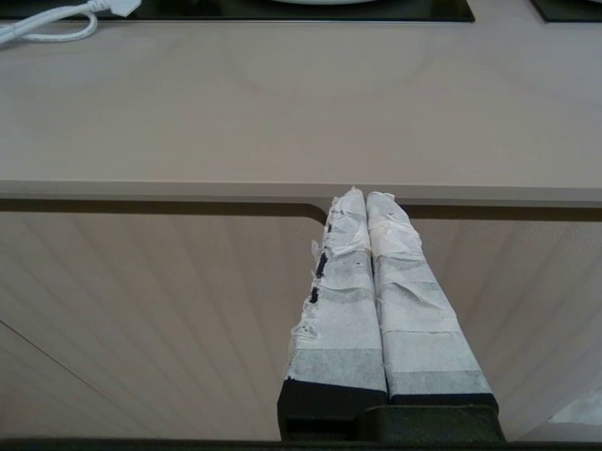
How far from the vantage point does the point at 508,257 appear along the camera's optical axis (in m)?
0.34

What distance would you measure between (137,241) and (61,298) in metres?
0.17

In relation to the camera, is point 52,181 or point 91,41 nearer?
point 52,181

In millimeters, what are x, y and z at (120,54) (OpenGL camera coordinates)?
(-187, 178, -437)

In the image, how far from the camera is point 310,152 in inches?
12.72

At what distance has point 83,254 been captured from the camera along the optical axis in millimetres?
387

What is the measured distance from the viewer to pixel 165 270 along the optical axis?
39.6 cm

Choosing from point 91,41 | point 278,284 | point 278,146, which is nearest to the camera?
point 278,146

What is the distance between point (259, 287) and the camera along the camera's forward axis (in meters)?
0.41

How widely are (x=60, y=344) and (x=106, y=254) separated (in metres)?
0.27

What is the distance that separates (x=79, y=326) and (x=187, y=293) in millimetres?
185

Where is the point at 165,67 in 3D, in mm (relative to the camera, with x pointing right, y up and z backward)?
(-135, 157, -417)

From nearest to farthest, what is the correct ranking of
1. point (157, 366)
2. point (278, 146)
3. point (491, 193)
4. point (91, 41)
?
point (491, 193) < point (278, 146) < point (91, 41) < point (157, 366)

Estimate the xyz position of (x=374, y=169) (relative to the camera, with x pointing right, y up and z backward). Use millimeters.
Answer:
(56, 43, -306)

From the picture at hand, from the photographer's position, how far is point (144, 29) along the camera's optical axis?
47.2cm

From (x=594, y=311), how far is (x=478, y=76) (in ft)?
0.89

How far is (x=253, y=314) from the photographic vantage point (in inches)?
17.74

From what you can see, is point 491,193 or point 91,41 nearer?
point 491,193

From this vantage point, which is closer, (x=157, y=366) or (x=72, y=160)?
(x=72, y=160)

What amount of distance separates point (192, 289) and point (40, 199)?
15.3cm

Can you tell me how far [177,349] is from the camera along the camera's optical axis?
546 millimetres

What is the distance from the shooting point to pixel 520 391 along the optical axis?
589 mm

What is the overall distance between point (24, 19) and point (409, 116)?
46.7 cm
